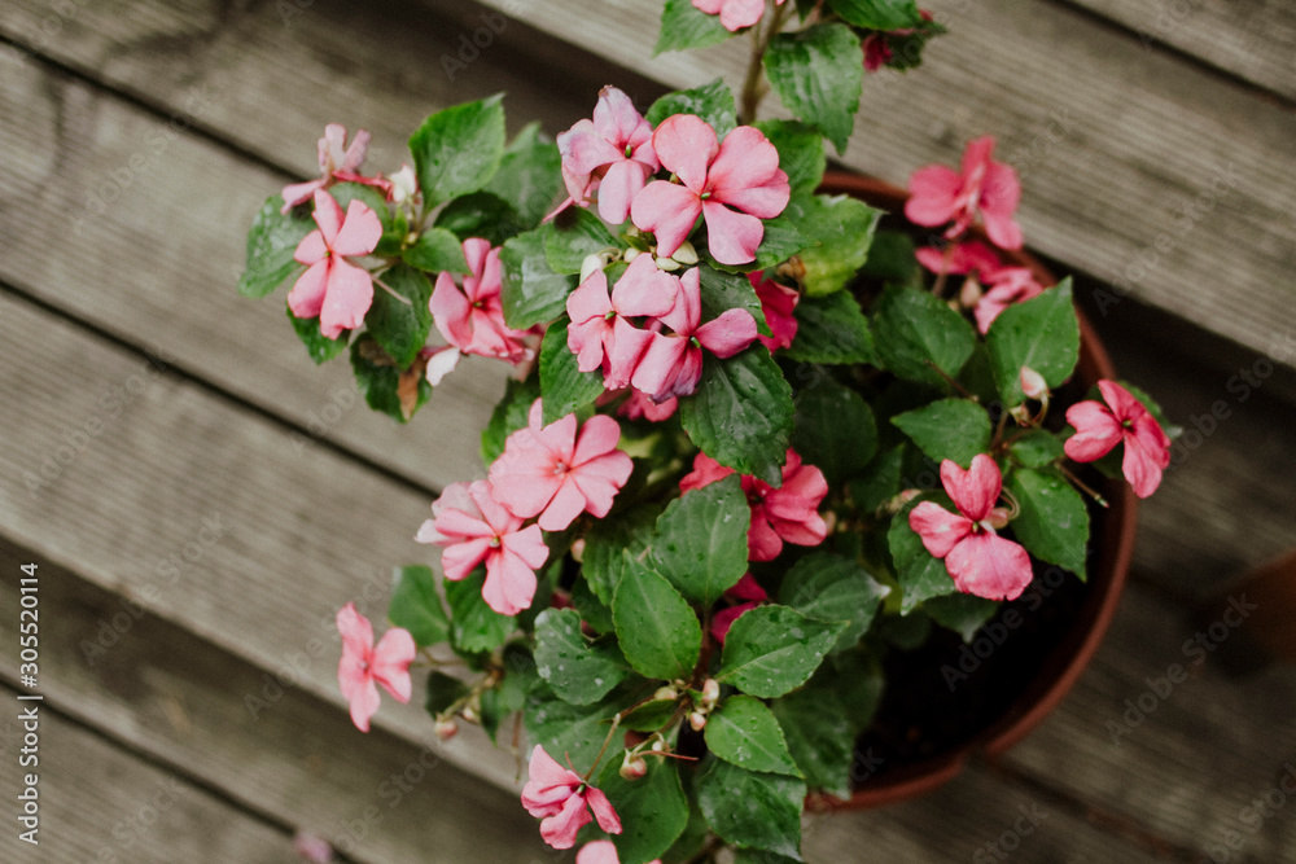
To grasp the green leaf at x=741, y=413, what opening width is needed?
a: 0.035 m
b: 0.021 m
a
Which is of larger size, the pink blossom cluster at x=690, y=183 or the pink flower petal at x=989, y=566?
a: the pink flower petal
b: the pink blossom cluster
b
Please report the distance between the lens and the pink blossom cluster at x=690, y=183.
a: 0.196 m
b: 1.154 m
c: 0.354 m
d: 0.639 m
c
